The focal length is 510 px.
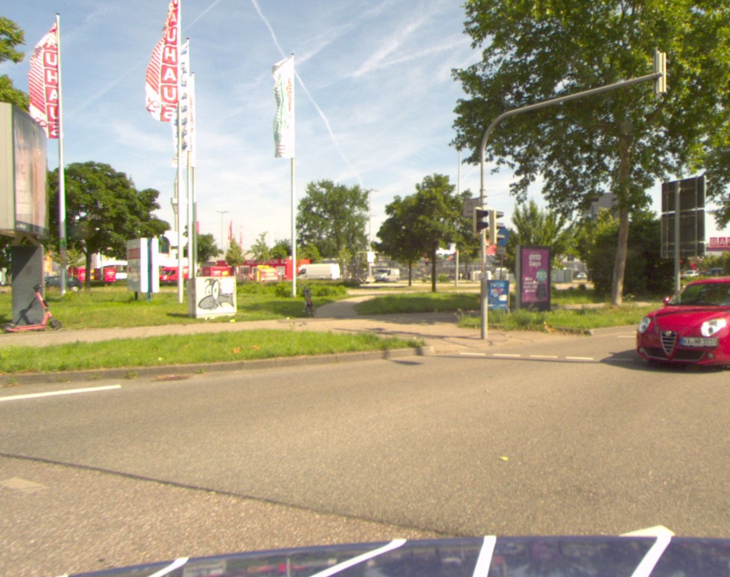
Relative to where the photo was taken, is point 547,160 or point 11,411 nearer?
point 11,411

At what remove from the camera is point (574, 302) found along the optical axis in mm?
22619

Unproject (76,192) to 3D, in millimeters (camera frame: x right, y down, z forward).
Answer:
(-16207, -5683, 35616)

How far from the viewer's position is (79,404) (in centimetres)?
807

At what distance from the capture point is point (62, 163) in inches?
964

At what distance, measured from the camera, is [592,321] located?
13.3m

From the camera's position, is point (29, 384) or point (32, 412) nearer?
point (32, 412)

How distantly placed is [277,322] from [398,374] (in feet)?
29.6

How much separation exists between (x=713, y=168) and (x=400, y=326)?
65.5 feet

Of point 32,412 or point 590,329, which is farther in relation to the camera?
point 590,329

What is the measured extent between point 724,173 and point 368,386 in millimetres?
24817

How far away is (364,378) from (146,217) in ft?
113

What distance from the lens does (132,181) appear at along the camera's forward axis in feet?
134

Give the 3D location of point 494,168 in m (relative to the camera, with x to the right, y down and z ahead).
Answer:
(4.58, -4.17, 17.32)

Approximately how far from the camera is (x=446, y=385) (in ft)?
25.6

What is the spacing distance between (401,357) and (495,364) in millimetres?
1821

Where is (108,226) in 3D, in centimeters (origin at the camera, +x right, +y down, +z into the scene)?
(-1473, -378, 3599)

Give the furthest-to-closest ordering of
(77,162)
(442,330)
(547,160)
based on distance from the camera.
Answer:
(77,162) > (547,160) > (442,330)

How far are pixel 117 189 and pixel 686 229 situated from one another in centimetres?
3343

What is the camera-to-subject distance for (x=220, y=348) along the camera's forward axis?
430 inches

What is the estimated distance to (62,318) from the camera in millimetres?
17744

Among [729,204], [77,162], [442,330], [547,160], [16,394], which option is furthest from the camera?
[77,162]

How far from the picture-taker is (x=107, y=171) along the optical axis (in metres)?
38.3
